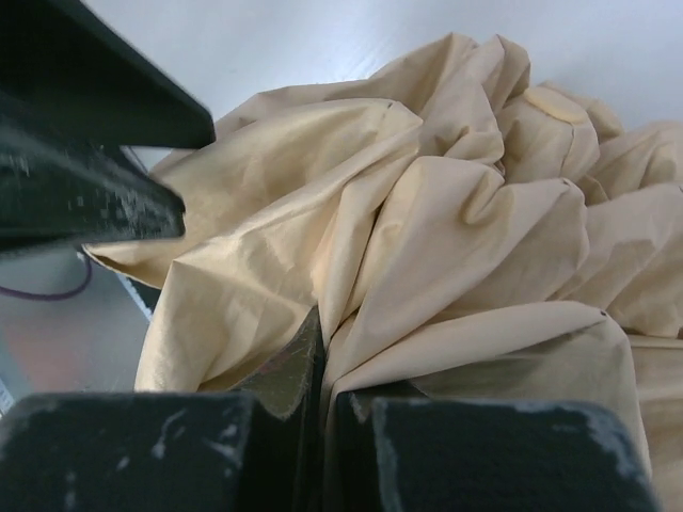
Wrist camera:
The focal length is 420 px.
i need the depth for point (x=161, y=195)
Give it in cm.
about 10.2 cm
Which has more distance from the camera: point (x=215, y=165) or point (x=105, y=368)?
point (x=105, y=368)
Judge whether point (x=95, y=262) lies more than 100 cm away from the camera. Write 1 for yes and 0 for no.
0
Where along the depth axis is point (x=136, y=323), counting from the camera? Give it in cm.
about 50.8 cm
